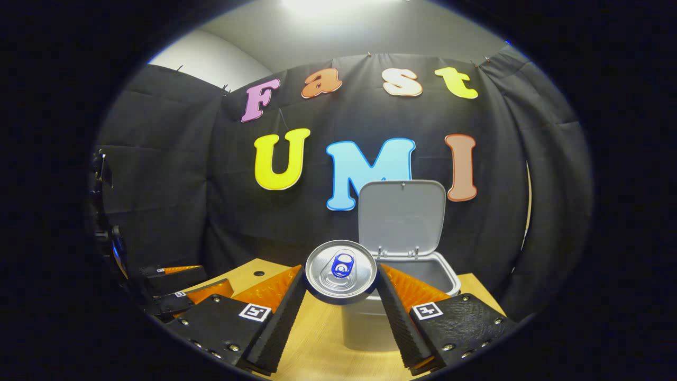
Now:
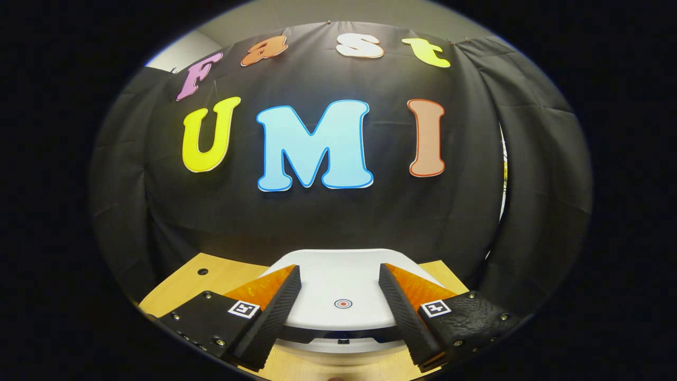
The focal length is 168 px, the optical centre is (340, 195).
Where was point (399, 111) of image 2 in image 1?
[438, 146]
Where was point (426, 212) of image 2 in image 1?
[461, 231]
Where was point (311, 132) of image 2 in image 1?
[371, 165]
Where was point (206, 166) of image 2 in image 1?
[279, 186]
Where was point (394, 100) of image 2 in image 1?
[435, 137]
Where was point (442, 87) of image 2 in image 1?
[473, 119]
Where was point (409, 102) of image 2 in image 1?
[446, 138]
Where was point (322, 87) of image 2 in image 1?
[377, 125]
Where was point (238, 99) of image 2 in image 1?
[307, 131]
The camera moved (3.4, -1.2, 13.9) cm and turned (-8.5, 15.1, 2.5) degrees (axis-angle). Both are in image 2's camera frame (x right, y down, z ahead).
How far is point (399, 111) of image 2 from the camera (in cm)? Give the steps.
In image 1: (438, 146)
Lens distortion: too large to triangulate
Depth by eye ≈ 44.1 cm
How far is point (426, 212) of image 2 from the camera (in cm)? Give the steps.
In image 1: (461, 231)
Lens distortion: too large to triangulate
Depth by eye ≈ 54.9 cm
